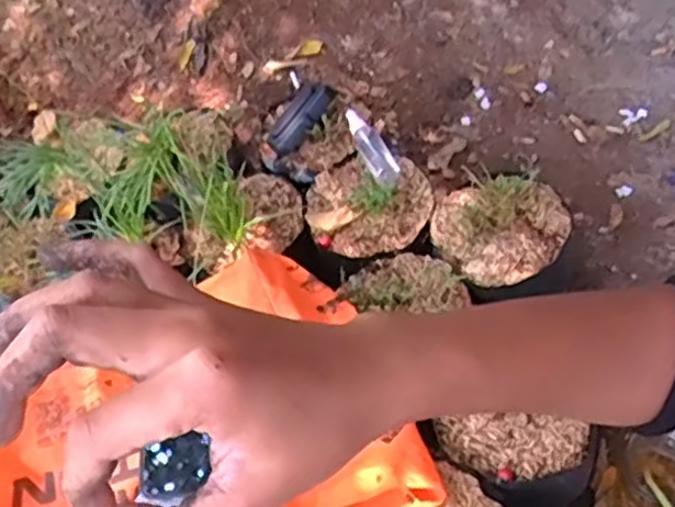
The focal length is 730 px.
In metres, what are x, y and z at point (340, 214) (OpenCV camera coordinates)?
(0.004, -0.046, 0.852)

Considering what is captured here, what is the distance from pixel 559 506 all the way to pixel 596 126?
58.1 cm

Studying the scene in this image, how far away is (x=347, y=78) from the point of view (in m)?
1.18

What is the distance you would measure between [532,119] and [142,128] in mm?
583

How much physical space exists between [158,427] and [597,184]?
91.5cm

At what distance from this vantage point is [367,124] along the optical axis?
908 millimetres

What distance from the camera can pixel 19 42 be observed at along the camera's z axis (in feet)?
4.25

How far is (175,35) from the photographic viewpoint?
1.23 m

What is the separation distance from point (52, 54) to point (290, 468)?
1.22 m

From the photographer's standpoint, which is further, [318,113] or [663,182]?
[663,182]

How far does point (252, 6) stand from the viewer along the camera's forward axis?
4.101ft

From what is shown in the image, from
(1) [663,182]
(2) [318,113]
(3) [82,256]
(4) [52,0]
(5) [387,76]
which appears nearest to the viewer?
(3) [82,256]

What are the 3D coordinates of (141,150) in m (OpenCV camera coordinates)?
(-0.255, -0.133, 0.939)

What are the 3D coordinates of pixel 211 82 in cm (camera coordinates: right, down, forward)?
(-20.9, -28.3, 119.5)

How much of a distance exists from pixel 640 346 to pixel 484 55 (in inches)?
37.48

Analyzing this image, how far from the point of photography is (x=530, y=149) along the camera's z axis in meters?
1.07

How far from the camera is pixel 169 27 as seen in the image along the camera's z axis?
4.044 ft

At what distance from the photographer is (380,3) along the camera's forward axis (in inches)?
49.60

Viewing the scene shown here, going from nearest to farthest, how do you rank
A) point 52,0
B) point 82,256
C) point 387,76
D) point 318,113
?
point 82,256
point 318,113
point 387,76
point 52,0

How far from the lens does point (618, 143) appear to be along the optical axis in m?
1.07

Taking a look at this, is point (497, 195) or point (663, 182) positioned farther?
point (663, 182)

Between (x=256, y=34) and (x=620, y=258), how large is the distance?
700mm

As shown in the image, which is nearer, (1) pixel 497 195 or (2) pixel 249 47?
(1) pixel 497 195
